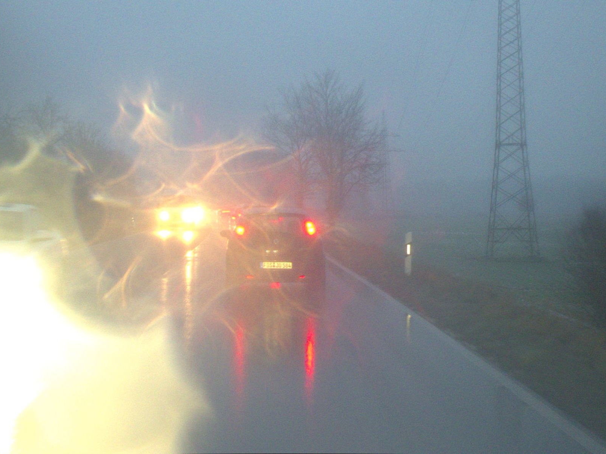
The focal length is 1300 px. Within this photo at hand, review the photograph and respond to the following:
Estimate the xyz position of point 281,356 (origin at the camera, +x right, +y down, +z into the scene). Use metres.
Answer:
(-0.33, 2.03, 20.44)

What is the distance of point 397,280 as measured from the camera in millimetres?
24720

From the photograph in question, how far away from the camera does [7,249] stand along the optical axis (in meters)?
16.9

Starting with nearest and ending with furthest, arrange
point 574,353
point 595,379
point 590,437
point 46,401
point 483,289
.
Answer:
1. point 590,437
2. point 46,401
3. point 595,379
4. point 574,353
5. point 483,289

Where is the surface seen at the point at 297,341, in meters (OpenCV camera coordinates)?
(-0.09, 1.79, 20.51)

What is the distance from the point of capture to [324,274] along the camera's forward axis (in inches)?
811

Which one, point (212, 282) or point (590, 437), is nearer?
point (590, 437)

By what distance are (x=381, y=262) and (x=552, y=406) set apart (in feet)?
48.8

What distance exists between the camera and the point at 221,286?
67.5ft

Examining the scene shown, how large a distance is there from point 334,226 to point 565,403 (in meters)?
10.6

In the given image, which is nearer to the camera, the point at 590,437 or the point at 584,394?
the point at 590,437

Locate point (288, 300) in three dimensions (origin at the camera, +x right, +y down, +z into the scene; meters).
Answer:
(-0.23, 1.16, 20.41)

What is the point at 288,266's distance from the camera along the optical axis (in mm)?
20508

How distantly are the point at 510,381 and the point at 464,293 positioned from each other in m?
9.02

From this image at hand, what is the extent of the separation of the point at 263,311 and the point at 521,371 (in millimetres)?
8869

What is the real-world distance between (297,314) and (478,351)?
7.00 metres

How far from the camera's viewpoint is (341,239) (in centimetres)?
2062

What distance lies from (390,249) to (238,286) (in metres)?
5.15

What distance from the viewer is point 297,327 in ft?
67.2

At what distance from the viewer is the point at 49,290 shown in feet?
55.5

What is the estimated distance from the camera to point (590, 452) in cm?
822

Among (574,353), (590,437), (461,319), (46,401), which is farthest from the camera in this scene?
(461,319)

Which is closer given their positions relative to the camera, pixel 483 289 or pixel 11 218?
pixel 11 218
